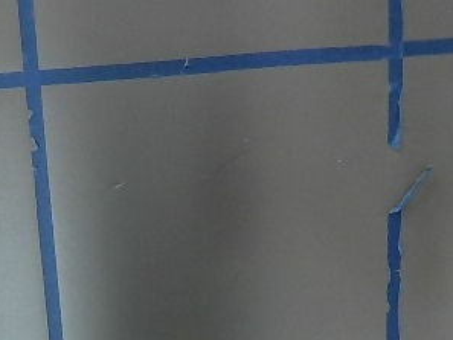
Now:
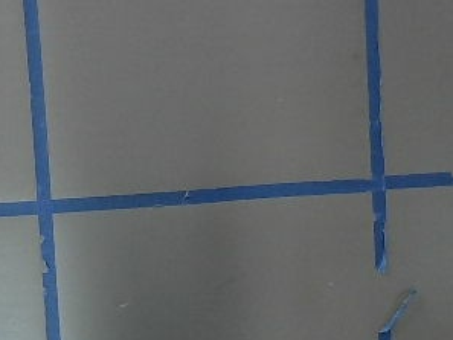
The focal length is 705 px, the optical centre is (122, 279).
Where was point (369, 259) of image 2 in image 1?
[382, 135]
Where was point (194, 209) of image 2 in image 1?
[194, 80]
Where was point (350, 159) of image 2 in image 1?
[366, 22]
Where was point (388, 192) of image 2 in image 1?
[405, 60]
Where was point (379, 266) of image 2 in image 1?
[392, 141]
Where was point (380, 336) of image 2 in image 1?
[390, 216]
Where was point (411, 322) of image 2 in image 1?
[423, 202]
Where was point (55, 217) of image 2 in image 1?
[44, 89]
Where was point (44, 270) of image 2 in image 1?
[33, 148]
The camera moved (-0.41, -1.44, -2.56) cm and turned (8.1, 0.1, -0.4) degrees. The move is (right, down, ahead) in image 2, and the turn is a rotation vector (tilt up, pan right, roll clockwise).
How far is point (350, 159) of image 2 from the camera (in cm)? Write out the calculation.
Match in image 1: (366, 22)
Lens distortion: small
With the camera's turn undone = (366, 22) rotated by (-8.1, -0.1, 0.4) degrees = (356, 132)
Disparity in y = 132 - 159 = -27 px
Pixels from centre = 132 - 279 = -147 px
Depth = (focal length × move down - pixels from centre × move ahead) / disparity = (705 × (-1.44) - (-147) × (-2.56)) / (-27) = (-1015.2 - 376.32) / (-27) = -1391.52 / (-27) = 51.5 cm
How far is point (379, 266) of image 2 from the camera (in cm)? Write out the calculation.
Match in image 1: (392, 141)
Lens distortion: small
With the camera's turn undone = (392, 141) rotated by (-8.1, -0.1, 0.4) degrees = (387, 244)
Disparity in y = 244 - 266 = -22 px
Pixels from centre = 244 - 279 = -35 px
Depth = (focal length × move down - pixels from centre × move ahead) / disparity = (705 × (-1.44) - (-35) × (-2.56)) / (-22) = (-1015.2 - 89.6) / (-22) = -1104.8 / (-22) = 50.2 cm
